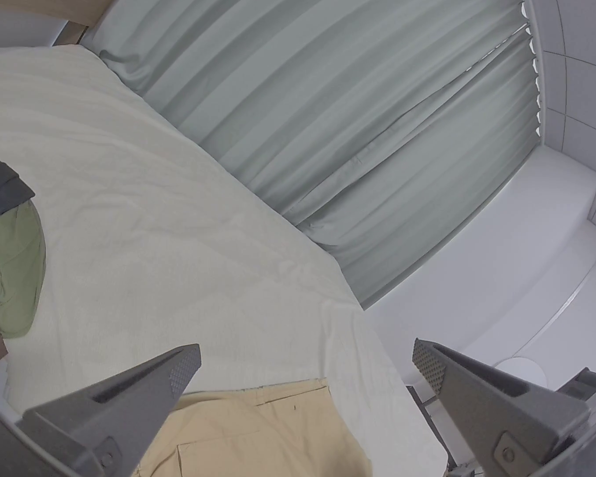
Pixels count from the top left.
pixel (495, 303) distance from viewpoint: 1.59m
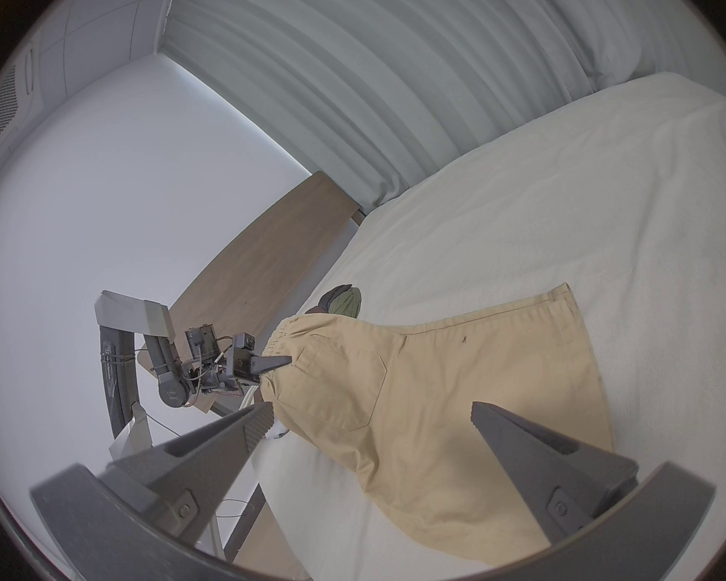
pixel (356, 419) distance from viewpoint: 0.27m
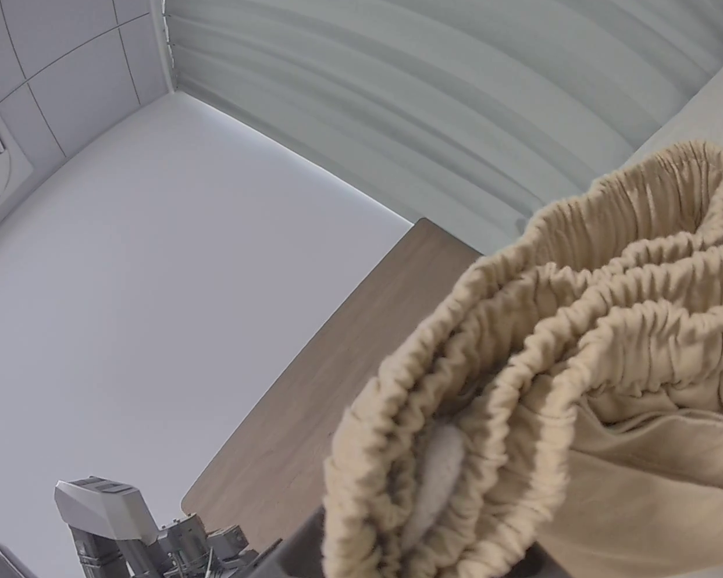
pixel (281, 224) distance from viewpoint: 1.36m
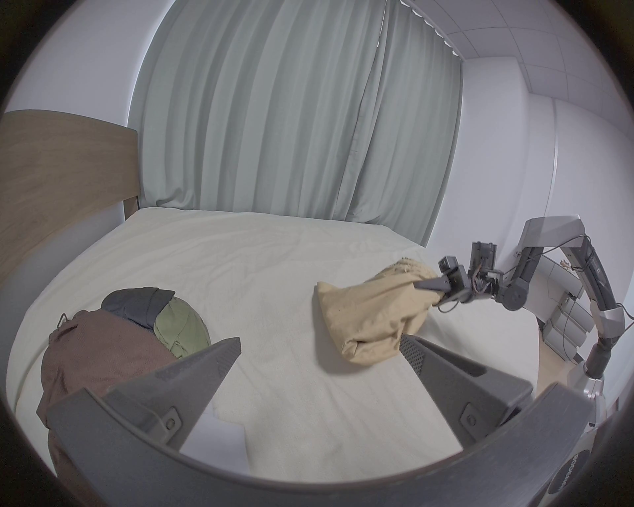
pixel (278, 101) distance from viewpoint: 0.81m
